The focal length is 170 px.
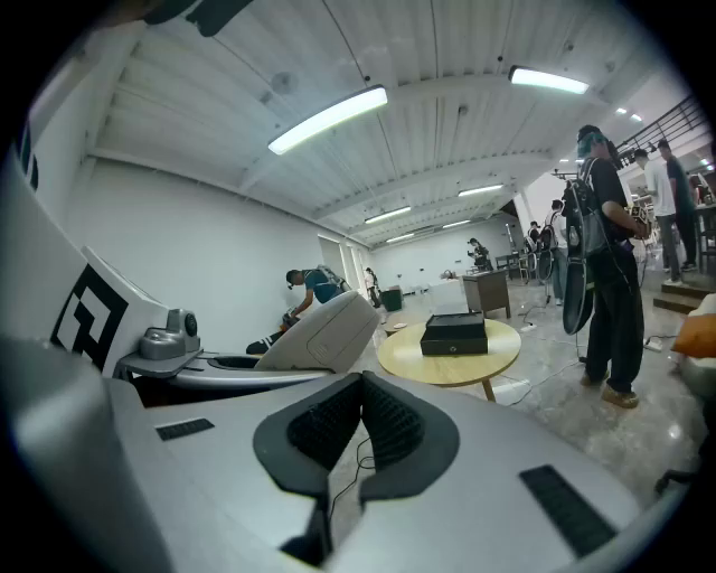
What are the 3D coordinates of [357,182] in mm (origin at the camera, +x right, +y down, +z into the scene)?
(-71, -2153, 3104)

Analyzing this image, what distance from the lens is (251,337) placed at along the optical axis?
2.02 meters

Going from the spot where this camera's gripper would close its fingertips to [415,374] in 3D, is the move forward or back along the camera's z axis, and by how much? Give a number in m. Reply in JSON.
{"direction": "forward", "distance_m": 0.414}

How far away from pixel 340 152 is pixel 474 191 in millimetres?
3492

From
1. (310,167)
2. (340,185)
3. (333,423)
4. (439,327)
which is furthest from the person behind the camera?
(340,185)

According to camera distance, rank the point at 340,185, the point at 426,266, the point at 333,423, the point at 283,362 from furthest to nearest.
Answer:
the point at 426,266 → the point at 340,185 → the point at 283,362 → the point at 333,423

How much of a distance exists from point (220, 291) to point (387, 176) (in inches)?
138.48

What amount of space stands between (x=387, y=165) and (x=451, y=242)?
3.62m

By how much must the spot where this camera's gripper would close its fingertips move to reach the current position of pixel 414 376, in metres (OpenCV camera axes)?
(0.184, 0.236, 0.402)

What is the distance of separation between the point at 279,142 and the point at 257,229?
151.5cm

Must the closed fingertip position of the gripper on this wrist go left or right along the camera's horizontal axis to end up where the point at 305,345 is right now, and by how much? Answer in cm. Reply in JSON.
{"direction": "left", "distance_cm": 3.4}

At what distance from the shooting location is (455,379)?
0.42 meters

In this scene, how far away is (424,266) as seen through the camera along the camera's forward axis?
538.8 centimetres

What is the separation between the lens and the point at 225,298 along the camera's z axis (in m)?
1.81

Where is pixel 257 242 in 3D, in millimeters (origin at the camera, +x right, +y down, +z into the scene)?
(-1658, -752, 2427)

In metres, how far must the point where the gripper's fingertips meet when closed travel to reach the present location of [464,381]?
0.48

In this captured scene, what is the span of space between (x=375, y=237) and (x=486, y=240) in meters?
3.84

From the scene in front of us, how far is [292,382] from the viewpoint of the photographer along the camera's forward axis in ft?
0.31

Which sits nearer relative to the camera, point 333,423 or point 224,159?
point 333,423

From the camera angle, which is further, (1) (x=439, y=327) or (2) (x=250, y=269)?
(2) (x=250, y=269)

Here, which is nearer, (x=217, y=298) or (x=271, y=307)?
(x=217, y=298)

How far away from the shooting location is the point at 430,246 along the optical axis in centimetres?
532.8

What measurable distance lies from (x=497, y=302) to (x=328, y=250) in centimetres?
394.4

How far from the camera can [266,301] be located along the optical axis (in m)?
2.40

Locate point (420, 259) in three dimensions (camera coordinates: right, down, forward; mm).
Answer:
(1972, -997, 5417)

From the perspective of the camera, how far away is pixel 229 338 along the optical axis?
68.89 inches

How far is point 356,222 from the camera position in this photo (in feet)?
16.42
